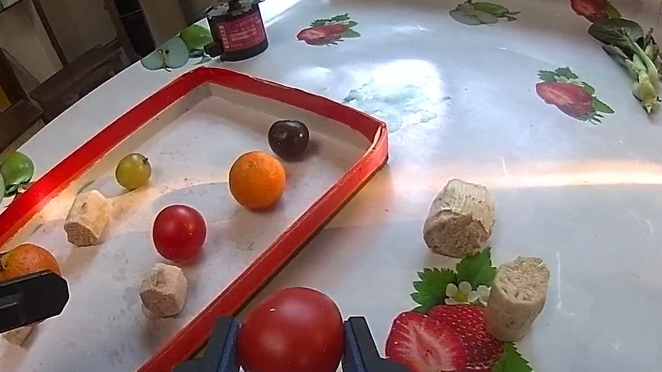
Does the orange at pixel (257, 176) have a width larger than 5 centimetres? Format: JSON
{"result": false}
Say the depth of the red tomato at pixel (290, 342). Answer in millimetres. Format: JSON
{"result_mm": 105}
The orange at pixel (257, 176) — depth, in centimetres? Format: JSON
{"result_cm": 23.3}
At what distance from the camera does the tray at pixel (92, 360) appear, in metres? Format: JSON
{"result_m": 0.201}
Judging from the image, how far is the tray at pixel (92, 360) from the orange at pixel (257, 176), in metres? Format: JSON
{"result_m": 0.143}
